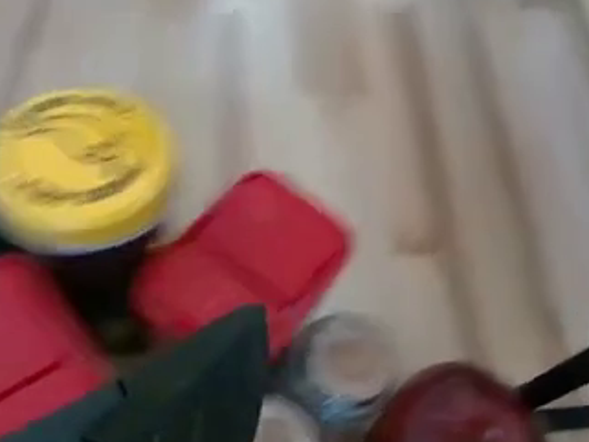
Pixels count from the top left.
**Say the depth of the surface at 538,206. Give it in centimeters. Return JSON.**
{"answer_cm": 33.1}

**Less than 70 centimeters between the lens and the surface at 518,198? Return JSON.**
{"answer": true}

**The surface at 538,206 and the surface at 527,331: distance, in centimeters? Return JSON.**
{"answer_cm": 8.1}

